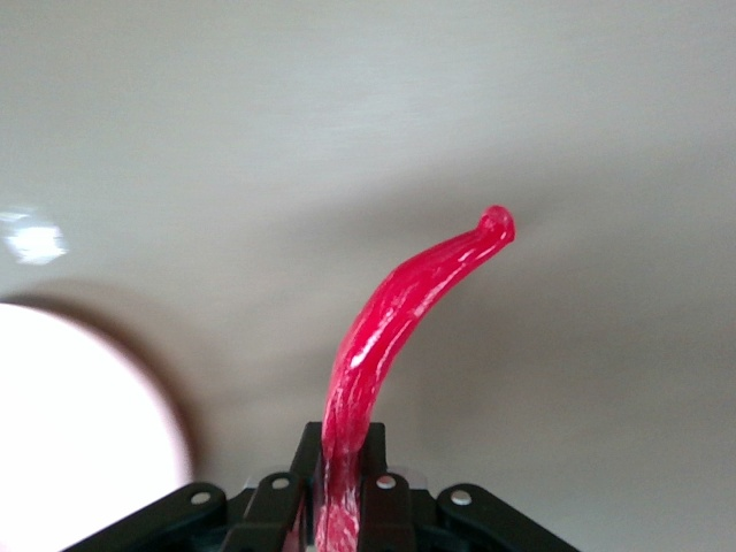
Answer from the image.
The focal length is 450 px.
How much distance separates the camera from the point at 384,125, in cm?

21.8

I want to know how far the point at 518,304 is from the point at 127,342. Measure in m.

0.225

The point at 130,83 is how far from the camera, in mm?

224

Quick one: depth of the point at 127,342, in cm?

26.3

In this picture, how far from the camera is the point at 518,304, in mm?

234

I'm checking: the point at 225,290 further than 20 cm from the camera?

yes

